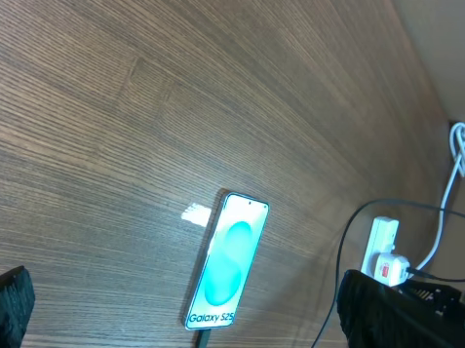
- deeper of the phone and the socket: The socket
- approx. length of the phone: 14.7cm
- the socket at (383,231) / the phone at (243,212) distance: 36.6cm
